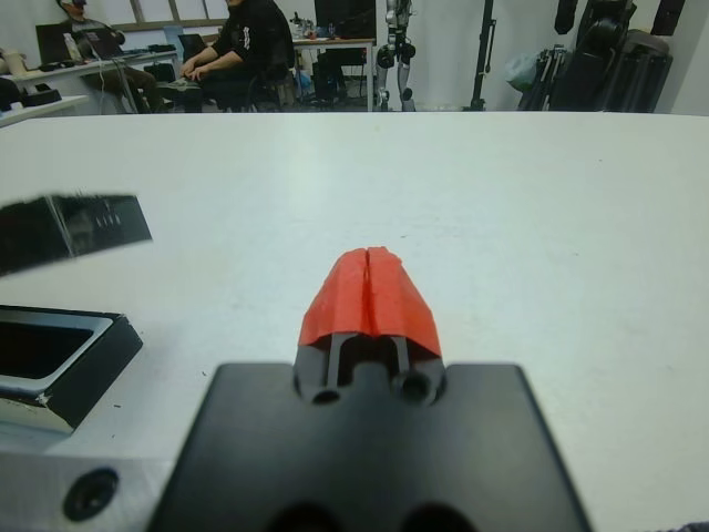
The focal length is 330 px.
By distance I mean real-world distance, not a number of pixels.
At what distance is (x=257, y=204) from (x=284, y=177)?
0.211 feet

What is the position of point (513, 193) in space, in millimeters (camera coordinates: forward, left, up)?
(292, -131, 83)

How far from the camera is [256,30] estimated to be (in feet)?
6.16

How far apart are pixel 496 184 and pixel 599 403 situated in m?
0.23

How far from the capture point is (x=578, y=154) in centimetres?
36.6

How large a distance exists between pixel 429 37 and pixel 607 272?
2790 millimetres

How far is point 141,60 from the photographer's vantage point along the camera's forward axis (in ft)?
7.51

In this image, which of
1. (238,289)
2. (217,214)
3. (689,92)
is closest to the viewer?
(238,289)

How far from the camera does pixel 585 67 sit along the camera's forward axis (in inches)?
57.65

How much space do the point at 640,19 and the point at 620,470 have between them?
7.751 ft

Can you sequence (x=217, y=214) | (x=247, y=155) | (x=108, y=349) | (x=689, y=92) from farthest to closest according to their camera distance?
(x=689, y=92), (x=247, y=155), (x=217, y=214), (x=108, y=349)

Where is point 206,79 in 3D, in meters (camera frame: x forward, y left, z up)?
(1.968, 0.951, 1.243)

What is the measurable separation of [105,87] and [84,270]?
277.4 cm

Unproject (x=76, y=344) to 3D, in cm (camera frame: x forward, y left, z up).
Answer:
(13.6, 12.0, -2.4)

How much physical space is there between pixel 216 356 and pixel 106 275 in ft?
0.38

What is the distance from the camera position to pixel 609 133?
1.396 ft

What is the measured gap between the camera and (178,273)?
0.691ft

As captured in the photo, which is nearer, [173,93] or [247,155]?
[247,155]

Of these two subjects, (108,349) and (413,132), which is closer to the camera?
(108,349)

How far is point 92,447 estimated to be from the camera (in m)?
0.12

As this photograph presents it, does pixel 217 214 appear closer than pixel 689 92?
Yes

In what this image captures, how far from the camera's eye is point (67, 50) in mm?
1870

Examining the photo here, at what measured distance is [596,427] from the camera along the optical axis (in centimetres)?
12.2
